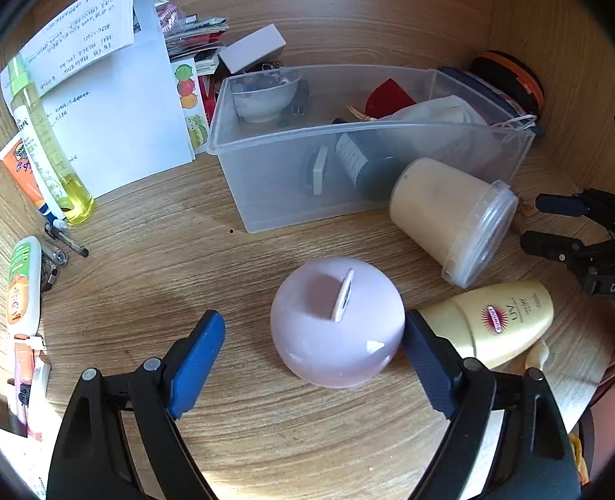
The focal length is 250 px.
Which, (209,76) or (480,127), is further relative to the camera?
(209,76)

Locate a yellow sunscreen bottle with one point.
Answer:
(495, 321)

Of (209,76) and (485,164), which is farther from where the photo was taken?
(209,76)

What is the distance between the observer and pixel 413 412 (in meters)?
0.100

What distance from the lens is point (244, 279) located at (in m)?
0.152

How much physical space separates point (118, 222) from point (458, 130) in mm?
291

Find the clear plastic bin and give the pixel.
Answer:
(272,187)

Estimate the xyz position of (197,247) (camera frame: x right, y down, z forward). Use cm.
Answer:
(-7.9, -0.2, 16.8)

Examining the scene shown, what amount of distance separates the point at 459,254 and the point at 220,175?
206 mm

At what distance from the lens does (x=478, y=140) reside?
0.450 feet

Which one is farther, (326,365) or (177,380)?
(326,365)

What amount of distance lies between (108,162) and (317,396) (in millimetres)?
293

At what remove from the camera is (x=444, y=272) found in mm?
124

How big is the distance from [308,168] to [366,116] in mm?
138

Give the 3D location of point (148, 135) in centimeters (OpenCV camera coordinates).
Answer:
(-16.3, -11.6, 19.7)

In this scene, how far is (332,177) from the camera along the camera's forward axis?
0.147 metres

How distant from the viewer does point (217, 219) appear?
0.601 feet

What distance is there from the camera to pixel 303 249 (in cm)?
16.4

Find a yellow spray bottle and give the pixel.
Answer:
(45, 146)

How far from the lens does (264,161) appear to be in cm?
12.4
